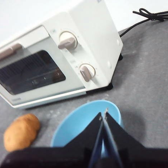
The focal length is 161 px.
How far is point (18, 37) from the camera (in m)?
0.34
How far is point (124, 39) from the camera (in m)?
0.64
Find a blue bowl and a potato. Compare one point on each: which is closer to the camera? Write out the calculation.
Blue bowl: at (79, 125), depth ≈ 30.3 cm
Potato: at (21, 132), depth ≈ 35.9 cm
Comparison: 30.3 < 35.9
Closer: blue bowl
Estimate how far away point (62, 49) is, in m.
0.33
